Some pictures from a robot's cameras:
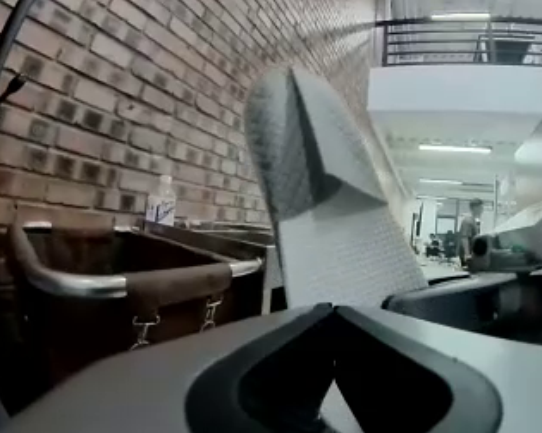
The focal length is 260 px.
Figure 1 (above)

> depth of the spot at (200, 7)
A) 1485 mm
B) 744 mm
B
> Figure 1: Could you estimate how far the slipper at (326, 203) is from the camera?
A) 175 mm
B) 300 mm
A
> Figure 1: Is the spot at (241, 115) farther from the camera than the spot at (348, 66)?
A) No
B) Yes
A
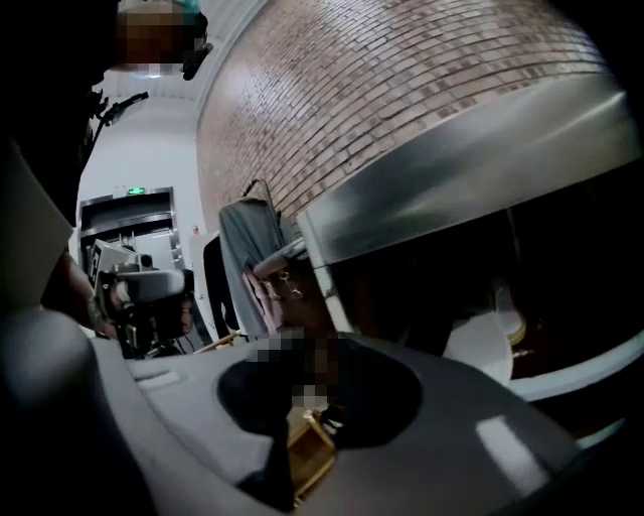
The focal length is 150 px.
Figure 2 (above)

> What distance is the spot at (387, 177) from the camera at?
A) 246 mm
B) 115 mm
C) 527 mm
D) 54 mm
B
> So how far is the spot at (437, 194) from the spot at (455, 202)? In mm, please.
15 mm
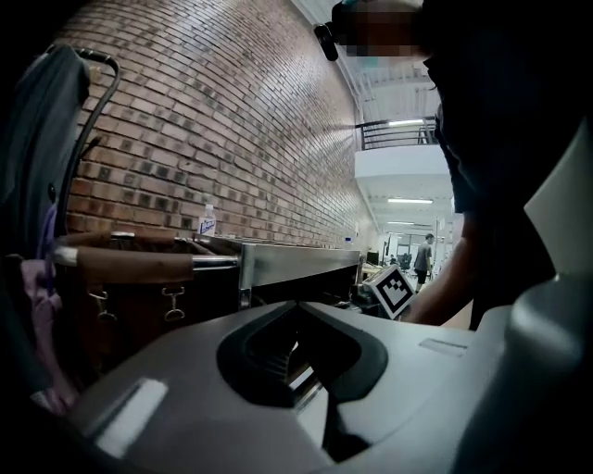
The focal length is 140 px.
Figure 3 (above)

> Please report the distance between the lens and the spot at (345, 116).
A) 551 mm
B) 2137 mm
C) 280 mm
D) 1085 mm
B
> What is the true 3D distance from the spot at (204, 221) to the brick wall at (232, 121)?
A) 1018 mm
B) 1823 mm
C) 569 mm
C
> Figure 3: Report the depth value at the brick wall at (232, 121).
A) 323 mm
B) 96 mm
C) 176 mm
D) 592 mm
D
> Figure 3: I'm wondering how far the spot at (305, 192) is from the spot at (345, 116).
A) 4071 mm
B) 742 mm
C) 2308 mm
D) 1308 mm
C
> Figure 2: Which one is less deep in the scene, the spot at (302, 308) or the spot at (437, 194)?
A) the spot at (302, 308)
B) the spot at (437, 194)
B
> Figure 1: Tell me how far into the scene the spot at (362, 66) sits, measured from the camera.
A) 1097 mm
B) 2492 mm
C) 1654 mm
B
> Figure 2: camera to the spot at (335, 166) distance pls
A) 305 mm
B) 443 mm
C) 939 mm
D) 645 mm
D
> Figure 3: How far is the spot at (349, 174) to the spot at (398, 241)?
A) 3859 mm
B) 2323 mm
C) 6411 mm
A
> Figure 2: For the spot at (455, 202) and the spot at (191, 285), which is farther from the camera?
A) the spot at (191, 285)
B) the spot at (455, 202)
A
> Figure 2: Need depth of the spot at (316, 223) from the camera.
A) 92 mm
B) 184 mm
B
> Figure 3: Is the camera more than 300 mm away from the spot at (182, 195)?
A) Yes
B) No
A
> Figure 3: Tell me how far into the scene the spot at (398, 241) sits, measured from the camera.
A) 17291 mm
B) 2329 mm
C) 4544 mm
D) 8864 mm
C
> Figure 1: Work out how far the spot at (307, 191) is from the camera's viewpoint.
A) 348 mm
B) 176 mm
B
